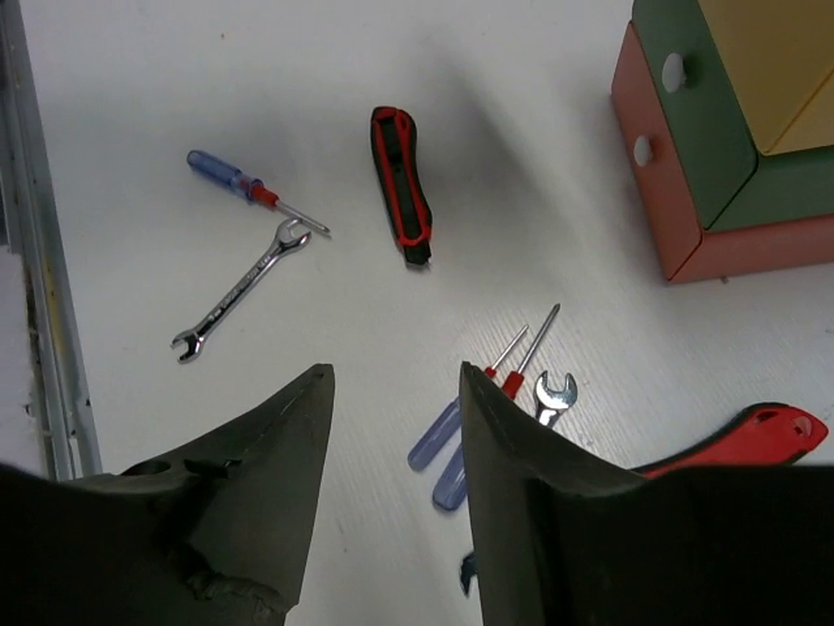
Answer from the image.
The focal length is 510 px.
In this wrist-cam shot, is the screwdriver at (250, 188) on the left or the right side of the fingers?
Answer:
left
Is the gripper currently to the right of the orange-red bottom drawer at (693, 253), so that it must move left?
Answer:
No
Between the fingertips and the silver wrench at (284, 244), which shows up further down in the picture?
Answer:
The fingertips
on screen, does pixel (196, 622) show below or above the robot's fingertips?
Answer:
Below
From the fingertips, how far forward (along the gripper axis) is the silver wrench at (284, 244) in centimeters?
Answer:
23.7
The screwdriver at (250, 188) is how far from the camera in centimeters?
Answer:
43.9
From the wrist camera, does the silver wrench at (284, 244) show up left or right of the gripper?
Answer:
left
